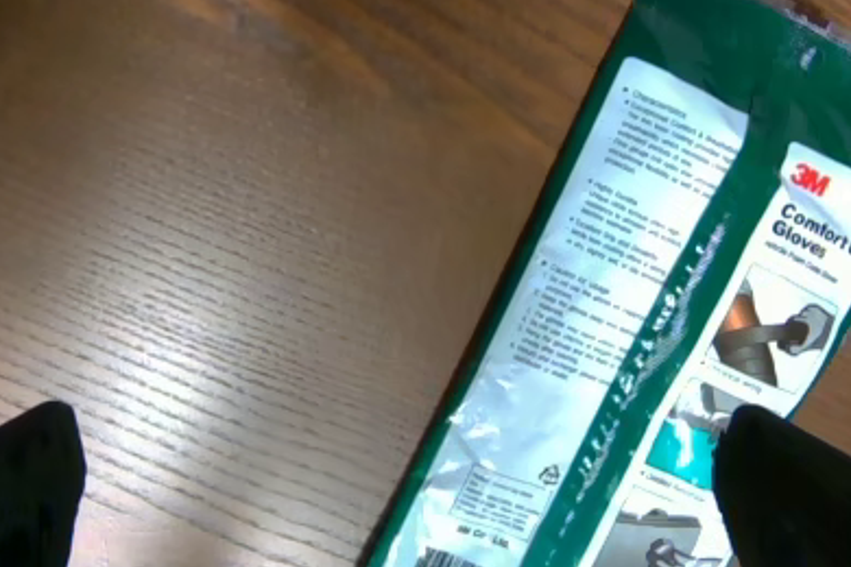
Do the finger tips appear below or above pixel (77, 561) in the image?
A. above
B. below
A. above
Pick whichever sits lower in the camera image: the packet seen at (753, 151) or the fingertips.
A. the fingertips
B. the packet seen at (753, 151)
A. the fingertips
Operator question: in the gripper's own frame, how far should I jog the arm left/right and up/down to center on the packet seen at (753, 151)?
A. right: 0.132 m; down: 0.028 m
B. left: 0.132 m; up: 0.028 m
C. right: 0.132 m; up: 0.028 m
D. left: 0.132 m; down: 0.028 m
A. right: 0.132 m; down: 0.028 m
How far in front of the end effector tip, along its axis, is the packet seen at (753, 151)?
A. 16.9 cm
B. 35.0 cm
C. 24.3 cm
A. 16.9 cm
